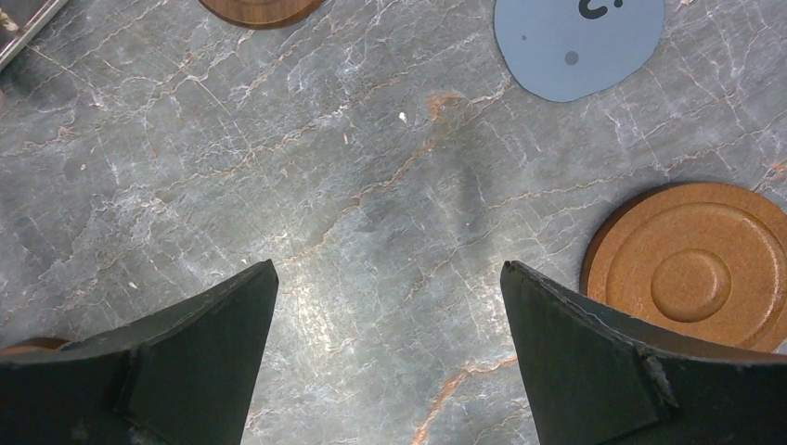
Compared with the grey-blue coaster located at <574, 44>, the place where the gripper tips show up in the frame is lower.
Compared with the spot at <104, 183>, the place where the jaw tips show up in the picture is lower.
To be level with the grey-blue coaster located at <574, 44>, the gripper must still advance 4.7 in.
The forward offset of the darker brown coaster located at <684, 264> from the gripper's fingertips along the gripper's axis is 1.4 in.
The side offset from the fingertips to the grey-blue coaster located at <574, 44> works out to 3.7 in to the right.
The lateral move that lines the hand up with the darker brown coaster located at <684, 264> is 6.2 in to the right.
